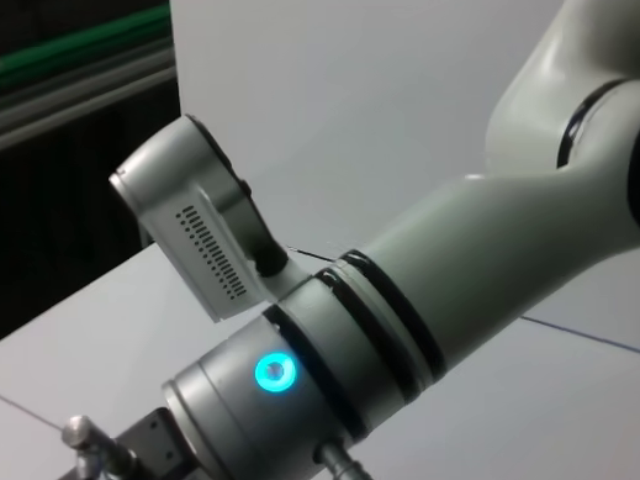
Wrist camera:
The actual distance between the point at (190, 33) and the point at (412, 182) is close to 33.9 cm.
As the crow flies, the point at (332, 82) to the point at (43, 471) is 48.4 cm.
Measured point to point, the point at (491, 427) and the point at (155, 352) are 36.1 cm apart.
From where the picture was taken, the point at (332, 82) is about 82.1 cm away.
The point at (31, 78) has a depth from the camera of 208.2 cm.
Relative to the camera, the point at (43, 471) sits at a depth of 67.3 cm.
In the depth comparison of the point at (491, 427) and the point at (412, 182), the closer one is the point at (491, 427).
